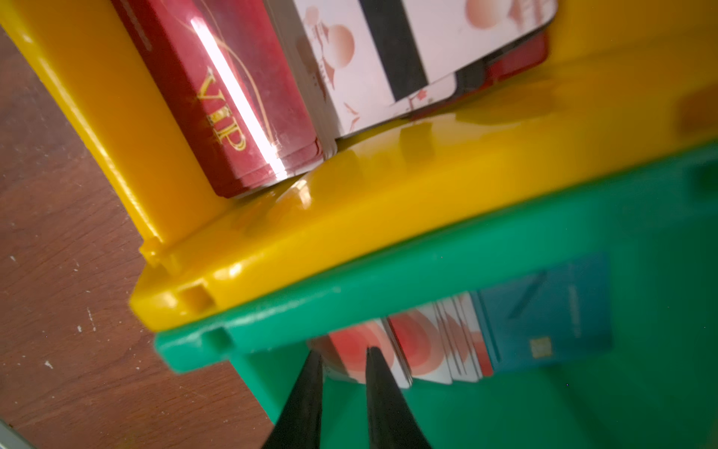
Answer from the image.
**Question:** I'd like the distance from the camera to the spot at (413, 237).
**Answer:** 4.8 centimetres.

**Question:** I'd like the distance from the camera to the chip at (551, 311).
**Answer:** 10.7 centimetres.

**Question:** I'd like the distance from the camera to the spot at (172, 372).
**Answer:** 18.9 centimetres.

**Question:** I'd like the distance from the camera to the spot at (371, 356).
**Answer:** 8.9 centimetres.

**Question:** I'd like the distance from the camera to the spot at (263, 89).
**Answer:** 9.7 centimetres.

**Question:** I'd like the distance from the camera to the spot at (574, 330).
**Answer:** 10.9 centimetres.

